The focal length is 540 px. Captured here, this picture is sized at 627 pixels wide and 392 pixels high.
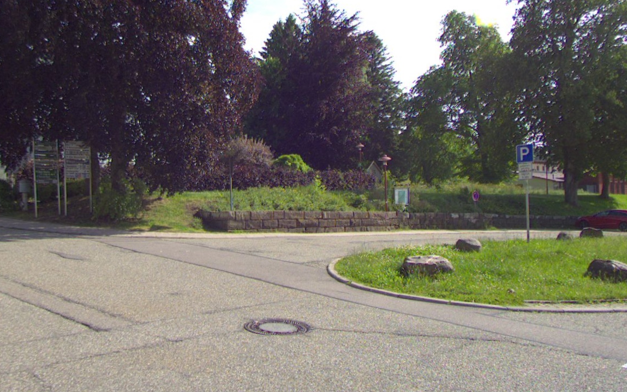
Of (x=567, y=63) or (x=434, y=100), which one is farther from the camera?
(x=434, y=100)

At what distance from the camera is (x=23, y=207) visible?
61.8 ft

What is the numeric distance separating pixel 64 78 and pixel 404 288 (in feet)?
41.0

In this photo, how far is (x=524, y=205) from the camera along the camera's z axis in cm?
4293

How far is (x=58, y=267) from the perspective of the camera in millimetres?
9533

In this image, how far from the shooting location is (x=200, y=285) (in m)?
8.67

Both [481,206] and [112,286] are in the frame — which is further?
[481,206]

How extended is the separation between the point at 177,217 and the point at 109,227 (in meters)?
3.07

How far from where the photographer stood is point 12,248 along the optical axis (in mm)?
11553

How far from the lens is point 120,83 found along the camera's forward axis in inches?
737

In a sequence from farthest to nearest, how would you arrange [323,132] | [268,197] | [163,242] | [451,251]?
[323,132], [268,197], [163,242], [451,251]

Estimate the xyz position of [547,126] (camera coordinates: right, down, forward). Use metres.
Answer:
(16.78, -4.89, 42.65)

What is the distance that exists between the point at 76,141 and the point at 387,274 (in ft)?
45.1

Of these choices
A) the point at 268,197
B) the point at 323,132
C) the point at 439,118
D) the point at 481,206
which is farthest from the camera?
the point at 439,118

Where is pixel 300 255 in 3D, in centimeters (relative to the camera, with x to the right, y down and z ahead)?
(-33, 135, 1287)

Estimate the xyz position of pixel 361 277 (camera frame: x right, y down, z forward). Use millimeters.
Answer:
(833, 1412, 10026)

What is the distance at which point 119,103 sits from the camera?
662 inches

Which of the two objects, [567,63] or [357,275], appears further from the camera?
[567,63]

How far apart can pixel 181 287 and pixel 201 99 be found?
36.7 ft

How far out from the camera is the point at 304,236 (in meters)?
19.2

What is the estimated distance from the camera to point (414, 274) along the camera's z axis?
9.97 m

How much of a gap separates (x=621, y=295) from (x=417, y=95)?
6717 cm

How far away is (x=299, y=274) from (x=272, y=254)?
8.39 ft
